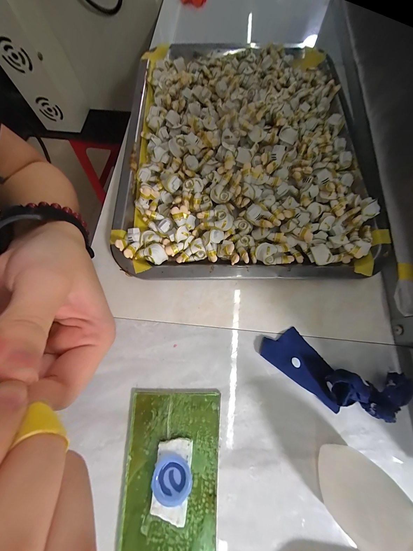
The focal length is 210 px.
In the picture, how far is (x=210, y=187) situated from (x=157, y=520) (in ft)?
0.86

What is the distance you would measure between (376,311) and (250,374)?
13.2 centimetres

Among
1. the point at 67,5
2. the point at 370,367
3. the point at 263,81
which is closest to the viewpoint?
the point at 370,367

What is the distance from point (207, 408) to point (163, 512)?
0.07m

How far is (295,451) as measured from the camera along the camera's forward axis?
159mm

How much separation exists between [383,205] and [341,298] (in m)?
0.10

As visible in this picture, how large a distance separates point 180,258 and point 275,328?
107mm

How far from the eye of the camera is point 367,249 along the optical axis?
0.19 m

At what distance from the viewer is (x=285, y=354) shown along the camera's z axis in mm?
178

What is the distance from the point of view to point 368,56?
0.26 metres

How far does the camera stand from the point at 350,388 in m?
0.15

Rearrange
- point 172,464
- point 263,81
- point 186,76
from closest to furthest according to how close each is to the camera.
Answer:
1. point 172,464
2. point 186,76
3. point 263,81

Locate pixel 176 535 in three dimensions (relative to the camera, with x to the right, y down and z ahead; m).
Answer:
(-0.020, 0.173, 0.140)

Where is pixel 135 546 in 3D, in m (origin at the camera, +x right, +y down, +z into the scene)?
(-0.047, 0.179, 0.138)

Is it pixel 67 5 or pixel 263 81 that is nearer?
pixel 263 81

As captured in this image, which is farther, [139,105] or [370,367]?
[139,105]

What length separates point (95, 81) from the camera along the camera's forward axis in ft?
1.57

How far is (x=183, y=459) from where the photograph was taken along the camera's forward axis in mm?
152

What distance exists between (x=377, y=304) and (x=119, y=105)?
2.149 feet

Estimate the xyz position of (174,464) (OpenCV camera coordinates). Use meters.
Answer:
(-0.023, 0.136, 0.150)

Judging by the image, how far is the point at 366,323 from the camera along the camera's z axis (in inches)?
7.49

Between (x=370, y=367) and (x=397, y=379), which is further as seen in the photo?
(x=370, y=367)

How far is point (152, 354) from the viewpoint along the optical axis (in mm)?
182
